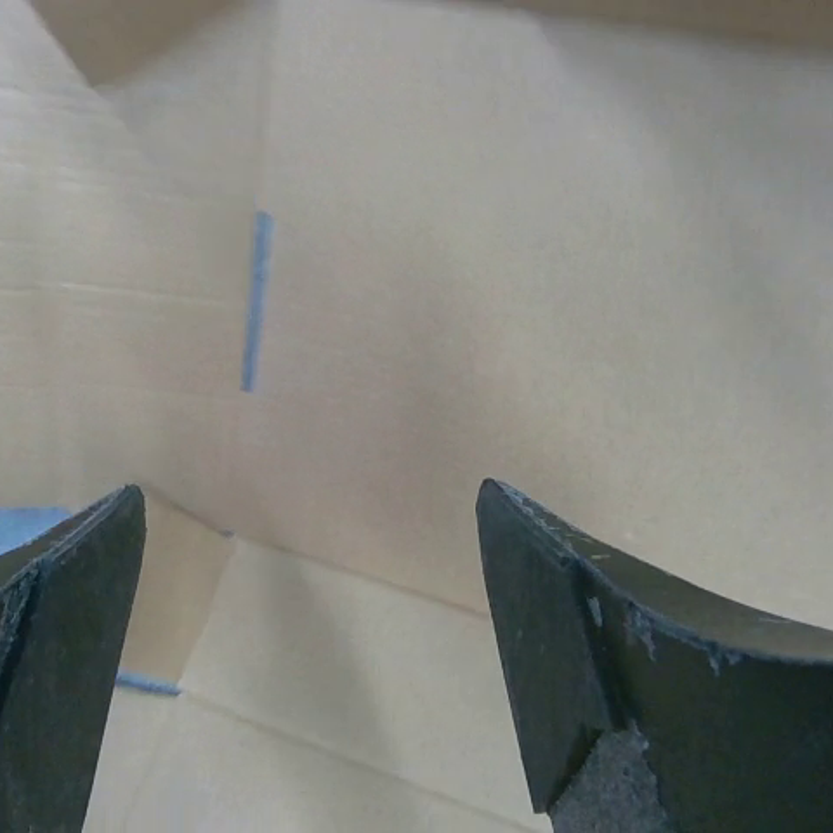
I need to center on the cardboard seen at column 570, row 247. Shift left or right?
Right
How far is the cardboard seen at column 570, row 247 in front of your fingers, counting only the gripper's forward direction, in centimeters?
7 cm
